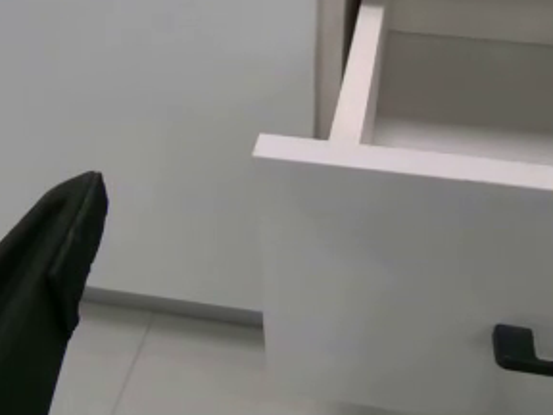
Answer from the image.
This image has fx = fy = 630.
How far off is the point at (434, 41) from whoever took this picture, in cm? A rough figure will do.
Around 70 cm.
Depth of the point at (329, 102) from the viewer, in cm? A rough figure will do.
Around 54 cm.
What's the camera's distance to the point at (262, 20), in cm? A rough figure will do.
Around 50 cm.
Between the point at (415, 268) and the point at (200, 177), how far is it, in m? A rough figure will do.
Around 0.34 m.
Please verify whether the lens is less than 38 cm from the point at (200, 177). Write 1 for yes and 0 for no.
0
